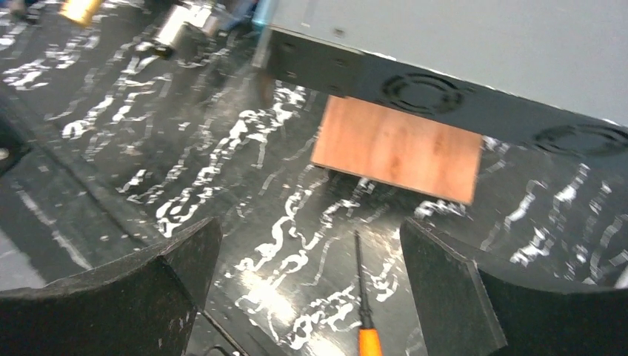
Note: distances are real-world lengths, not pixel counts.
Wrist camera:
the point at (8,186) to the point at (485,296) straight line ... 63.9 cm
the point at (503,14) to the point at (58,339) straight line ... 18.4 cm
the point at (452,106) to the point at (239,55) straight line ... 42.9 cm
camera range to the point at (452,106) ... 15.3 cm
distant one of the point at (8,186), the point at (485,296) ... the point at (8,186)
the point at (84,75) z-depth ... 51.0 cm
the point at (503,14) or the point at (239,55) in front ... the point at (503,14)
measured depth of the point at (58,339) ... 5.7 cm
